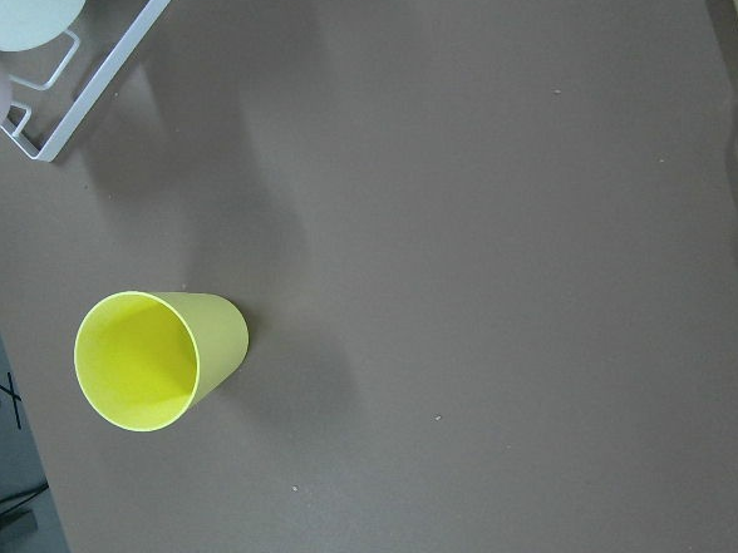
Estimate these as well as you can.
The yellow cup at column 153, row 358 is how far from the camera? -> 0.377 metres
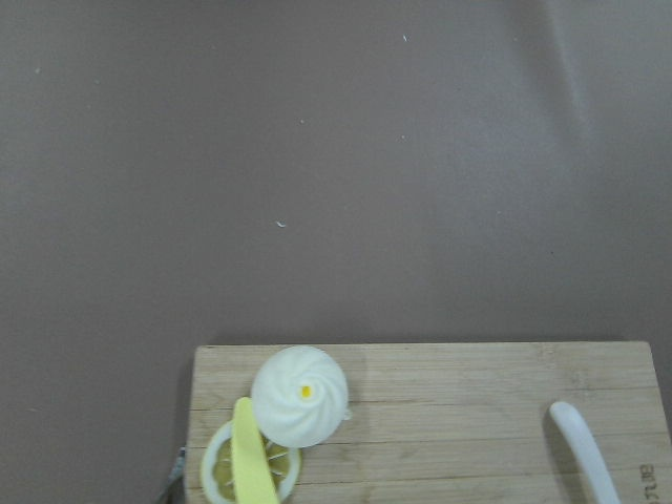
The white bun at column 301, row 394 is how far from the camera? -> 0.280 metres
